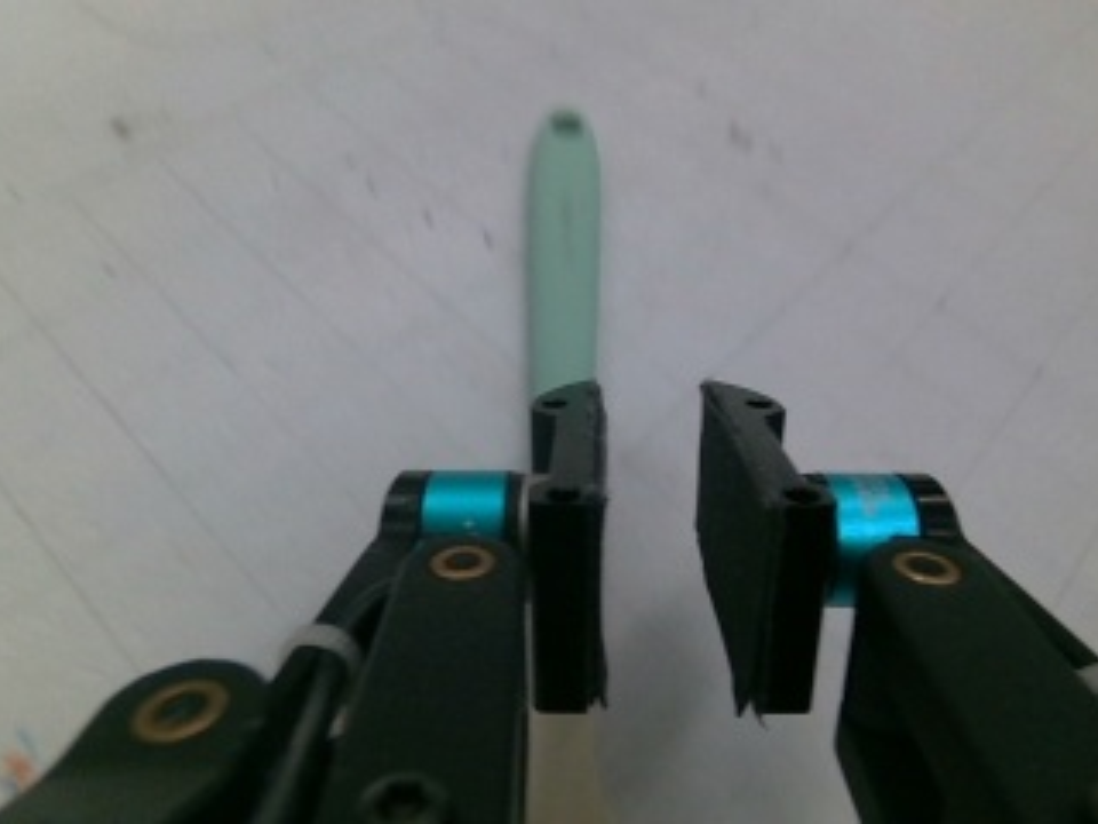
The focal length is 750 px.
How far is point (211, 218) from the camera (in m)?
0.15
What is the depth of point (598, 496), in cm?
7.7
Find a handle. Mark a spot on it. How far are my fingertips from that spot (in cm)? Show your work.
Where the fingertips would meet: at (648, 453), depth: about 11.2 cm
Handle: at (567, 242), depth: about 15.8 cm
Ahead = object depth - fingertip depth = 15.8 - 11.2 = 4.6 cm
Right of the fingertips: about -1.3 cm
Down from the fingertips: about -4.2 cm
Distance = sqrt(ahead^2 + right^2 + down^2) = sqrt(4.6^2 + (-1.3)^2 + (-4.2)^2) = 6.4 cm
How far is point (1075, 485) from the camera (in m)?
0.14
